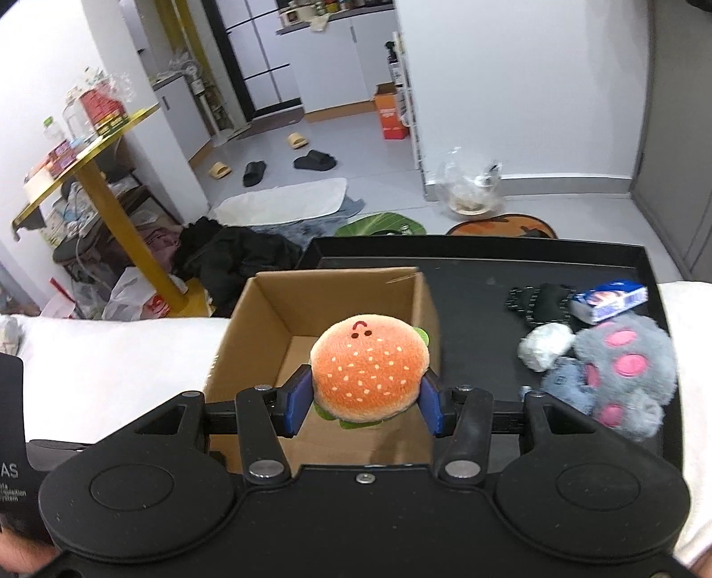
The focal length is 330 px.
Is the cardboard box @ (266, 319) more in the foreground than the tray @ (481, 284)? Yes.
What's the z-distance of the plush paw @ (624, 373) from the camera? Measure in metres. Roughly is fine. 0.18
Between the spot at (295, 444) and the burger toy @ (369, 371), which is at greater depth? spot at (295, 444)
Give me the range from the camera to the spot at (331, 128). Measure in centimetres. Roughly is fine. 197
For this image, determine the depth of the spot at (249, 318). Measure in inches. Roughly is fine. 11
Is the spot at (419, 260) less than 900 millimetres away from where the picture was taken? Yes.
